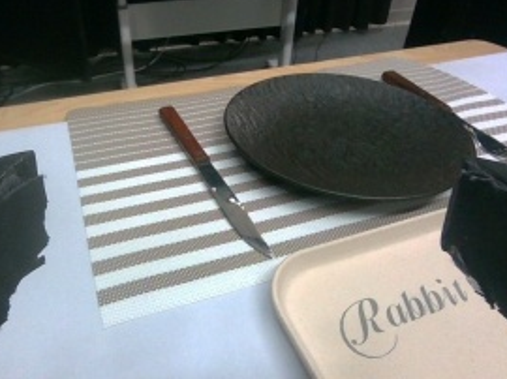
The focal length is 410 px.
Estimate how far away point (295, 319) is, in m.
0.222
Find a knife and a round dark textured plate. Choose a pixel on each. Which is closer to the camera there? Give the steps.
Knife: at (230, 205), depth ≈ 30.1 cm
Round dark textured plate: at (335, 132), depth ≈ 37.3 cm
Comparison: 30.1 < 37.3
Answer: knife
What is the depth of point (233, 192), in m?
0.315
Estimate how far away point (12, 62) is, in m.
1.871
